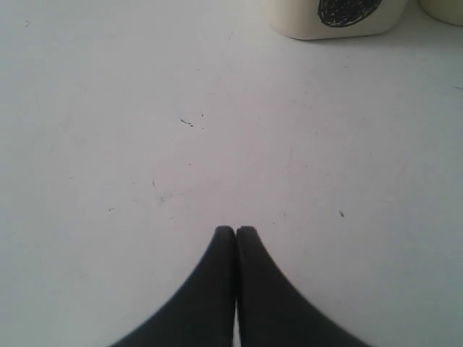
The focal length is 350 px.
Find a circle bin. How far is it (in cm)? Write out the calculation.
Location: (341, 14)
Opposite edges: (268, 19), (398, 19)
Span in the image = 398 - 268 = 130 px
True span: about 14.1 cm
Distance from the camera = focal length * true span / span in the image = 350 * 14.1 / 130 = 38.0 cm
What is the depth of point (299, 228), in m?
0.242
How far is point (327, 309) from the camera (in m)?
0.207
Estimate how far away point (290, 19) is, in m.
0.380
